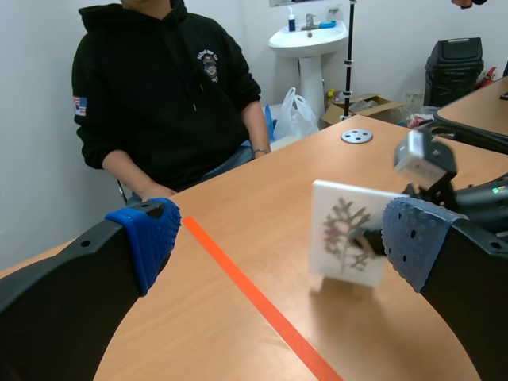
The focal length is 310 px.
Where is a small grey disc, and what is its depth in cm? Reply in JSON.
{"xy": [355, 136], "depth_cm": 78.7}
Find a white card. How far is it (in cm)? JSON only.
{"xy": [344, 208], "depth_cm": 34.0}
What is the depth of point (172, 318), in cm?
41.2
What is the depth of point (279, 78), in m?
2.502
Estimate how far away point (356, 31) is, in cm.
223.6
